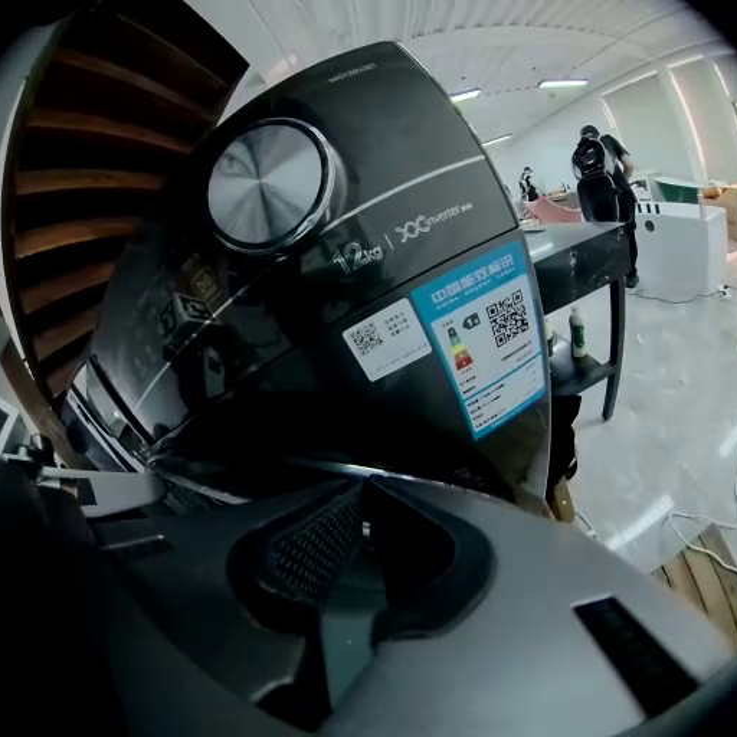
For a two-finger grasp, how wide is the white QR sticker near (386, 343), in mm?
Approximately 39 mm.
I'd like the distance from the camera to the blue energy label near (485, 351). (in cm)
Its depth is about 11.6 cm.
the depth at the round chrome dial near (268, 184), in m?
Looks like 0.070 m.
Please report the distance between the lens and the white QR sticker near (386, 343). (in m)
Its depth is about 0.115 m.
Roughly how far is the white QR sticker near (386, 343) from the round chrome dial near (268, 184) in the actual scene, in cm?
Estimated: 9.3 cm.
